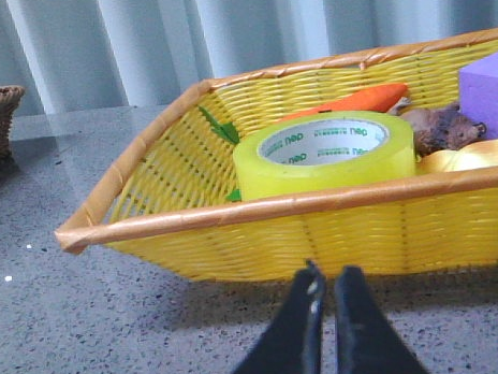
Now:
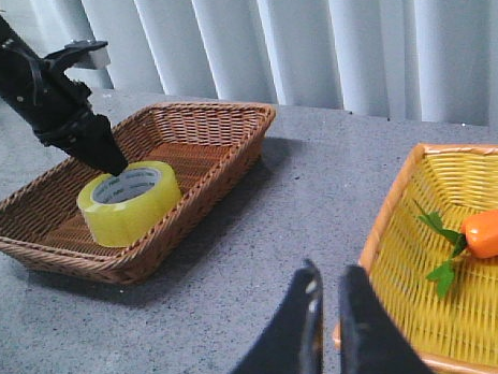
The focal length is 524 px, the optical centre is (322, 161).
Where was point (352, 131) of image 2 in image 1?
[137, 118]
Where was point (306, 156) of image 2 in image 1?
[74, 144]
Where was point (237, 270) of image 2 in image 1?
out of view
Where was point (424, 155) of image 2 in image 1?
[211, 90]
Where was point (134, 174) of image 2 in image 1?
out of view
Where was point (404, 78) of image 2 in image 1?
[192, 60]
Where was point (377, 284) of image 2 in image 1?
[140, 189]
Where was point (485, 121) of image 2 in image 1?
hidden
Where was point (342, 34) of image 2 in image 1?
[113, 15]
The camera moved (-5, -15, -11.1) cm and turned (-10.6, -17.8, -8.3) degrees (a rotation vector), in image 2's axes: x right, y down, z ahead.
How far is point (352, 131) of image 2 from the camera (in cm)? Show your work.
In image 1: (137, 118)
Lens distortion: small
Corrected for the turn = (137, 118) rotated by (10.6, 17.8, 8.3) degrees = (318, 8)
Shift in y = 8 - 131 = -123 px
Pixels from centre = 8 - 161 = -153 px
Depth = (focal length * move down - pixels from centre * move ahead) / shift = (524 * (-15) - (-153) * (-11.1)) / (-123) = (-7860 - 1698.3) / (-123) = -9558.3 / (-123) = 77.7 cm
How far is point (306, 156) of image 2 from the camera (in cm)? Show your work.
In image 1: (74, 144)
Lens distortion: small
Corrected for the turn = (74, 144) rotated by (10.6, 17.8, 8.3) degrees = (260, 28)
Shift in y = 28 - 156 = -128 px
Pixels from centre = 28 - 161 = -133 px
Depth = (focal length * move down - pixels from centre * move ahead) / shift = (524 * (-15) - (-133) * (-11.1)) / (-128) = (-7860 - 1476.3) / (-128) = -9336.3 / (-128) = 72.9 cm
